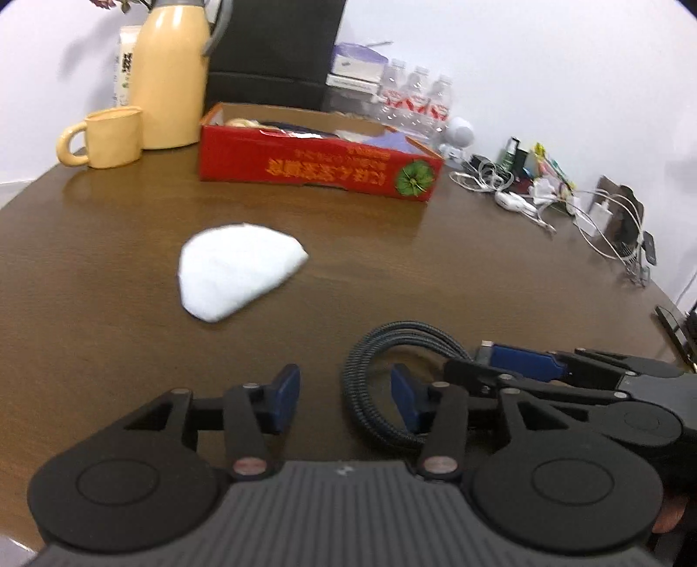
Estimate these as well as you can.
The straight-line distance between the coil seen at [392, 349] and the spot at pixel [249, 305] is 10.0 cm.
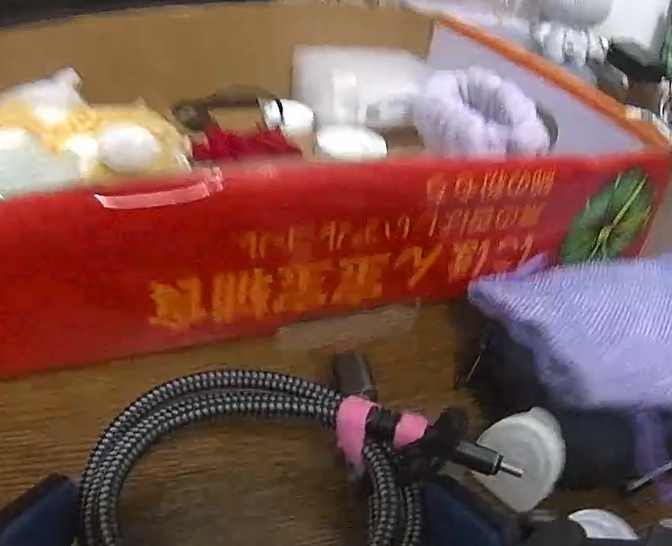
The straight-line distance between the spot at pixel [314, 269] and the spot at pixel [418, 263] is 4.2 cm.
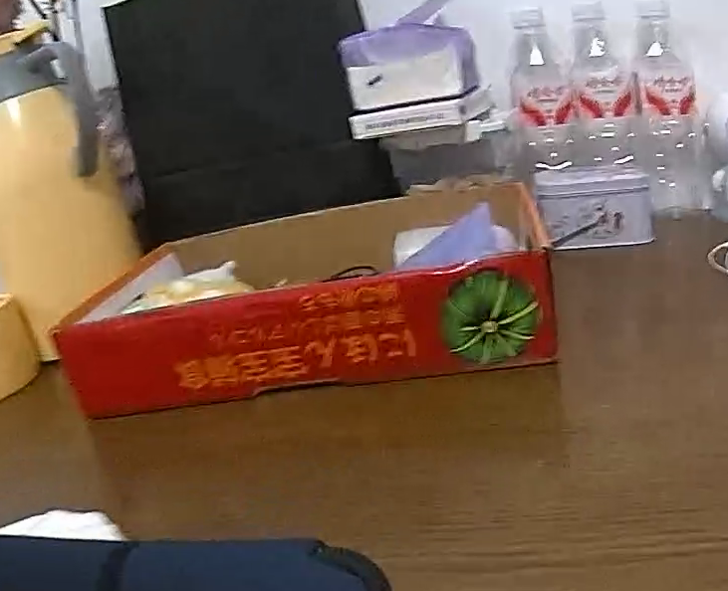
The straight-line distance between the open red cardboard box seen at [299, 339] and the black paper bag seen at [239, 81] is 35.6 cm.
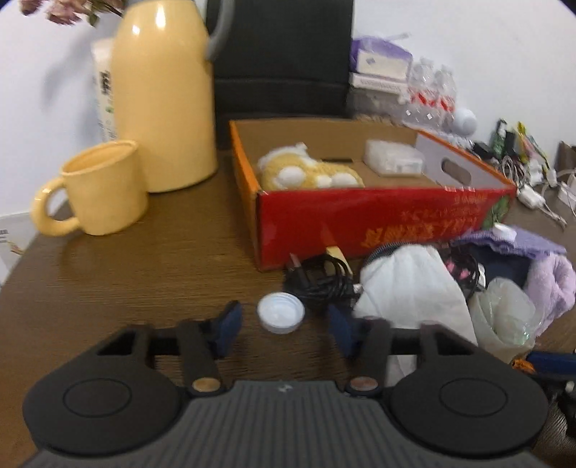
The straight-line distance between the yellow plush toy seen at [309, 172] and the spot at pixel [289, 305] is 13.4 cm.
